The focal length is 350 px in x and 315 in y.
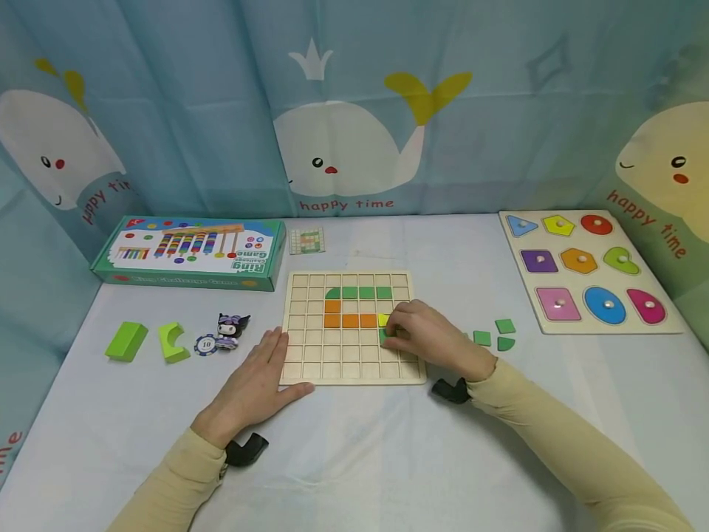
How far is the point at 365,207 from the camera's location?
709 millimetres

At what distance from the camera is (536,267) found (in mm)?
653

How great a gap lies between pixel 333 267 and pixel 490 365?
12.79 inches

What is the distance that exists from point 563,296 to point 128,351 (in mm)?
717

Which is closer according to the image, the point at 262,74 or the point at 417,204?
the point at 262,74

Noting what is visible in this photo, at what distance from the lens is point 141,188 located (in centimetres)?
68.5

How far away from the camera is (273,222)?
660 mm

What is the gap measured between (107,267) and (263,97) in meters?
0.421

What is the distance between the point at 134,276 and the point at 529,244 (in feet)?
2.400

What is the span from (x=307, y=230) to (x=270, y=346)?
0.288 m

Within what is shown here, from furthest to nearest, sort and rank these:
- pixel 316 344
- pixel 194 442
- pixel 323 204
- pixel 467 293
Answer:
pixel 323 204
pixel 467 293
pixel 316 344
pixel 194 442

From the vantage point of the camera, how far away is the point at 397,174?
2.041ft

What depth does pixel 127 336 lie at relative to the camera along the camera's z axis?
534mm

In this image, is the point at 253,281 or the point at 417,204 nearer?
the point at 253,281

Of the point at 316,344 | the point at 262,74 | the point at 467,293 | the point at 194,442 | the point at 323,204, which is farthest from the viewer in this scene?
the point at 323,204

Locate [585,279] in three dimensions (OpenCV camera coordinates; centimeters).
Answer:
(40.9, 2.7, 63.6)

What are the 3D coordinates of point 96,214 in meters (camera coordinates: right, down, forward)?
(-0.540, -0.119, 0.717)

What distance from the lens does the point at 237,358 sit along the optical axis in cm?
54.7

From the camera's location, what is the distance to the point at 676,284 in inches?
25.29

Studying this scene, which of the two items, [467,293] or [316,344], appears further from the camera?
[467,293]

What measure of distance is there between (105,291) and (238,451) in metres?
0.407

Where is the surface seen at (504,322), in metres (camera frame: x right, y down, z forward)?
(0.246, 0.104, 0.584)

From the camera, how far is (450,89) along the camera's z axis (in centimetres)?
49.3
